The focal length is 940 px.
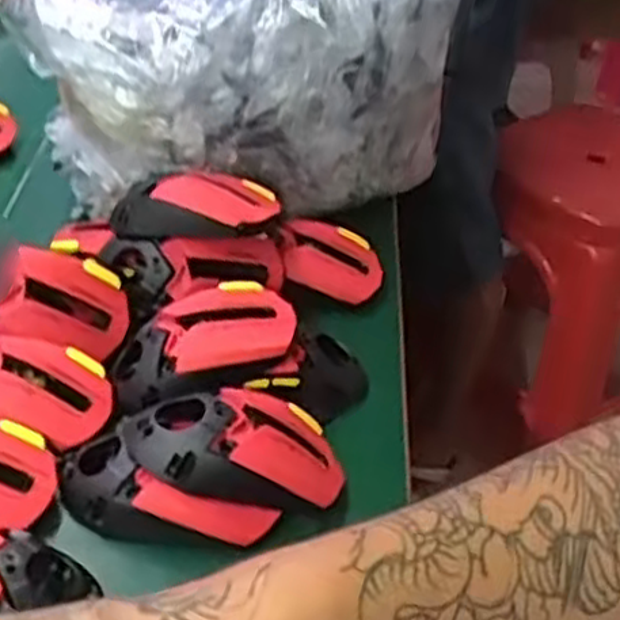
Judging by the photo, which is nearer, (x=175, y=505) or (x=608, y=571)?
(x=608, y=571)

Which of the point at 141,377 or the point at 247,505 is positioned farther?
the point at 141,377

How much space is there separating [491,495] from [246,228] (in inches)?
10.62

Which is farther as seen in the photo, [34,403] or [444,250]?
[444,250]

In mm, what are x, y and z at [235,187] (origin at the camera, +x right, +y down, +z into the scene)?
(-48, -78, 607)

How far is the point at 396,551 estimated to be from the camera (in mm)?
348

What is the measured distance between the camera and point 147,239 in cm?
60.2

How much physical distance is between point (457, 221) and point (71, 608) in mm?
887

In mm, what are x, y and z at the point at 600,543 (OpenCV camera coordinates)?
(116, 93, 369)

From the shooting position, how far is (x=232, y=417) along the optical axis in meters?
0.50

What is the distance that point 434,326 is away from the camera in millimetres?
1307

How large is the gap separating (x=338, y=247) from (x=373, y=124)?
0.09 meters

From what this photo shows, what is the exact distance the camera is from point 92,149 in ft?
2.11

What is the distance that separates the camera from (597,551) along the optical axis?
369 millimetres

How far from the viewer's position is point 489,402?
4.741 ft

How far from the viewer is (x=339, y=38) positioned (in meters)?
0.61

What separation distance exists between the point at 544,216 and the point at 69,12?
772 millimetres

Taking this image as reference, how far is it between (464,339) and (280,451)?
881mm

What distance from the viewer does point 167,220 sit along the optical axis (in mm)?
600

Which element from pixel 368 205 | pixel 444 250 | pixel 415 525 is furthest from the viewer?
pixel 444 250

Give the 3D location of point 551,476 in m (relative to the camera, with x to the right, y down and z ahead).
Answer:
(0.100, 0.069, 0.383)

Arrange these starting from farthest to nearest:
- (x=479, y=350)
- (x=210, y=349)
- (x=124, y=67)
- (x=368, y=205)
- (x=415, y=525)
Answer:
(x=479, y=350), (x=368, y=205), (x=124, y=67), (x=210, y=349), (x=415, y=525)
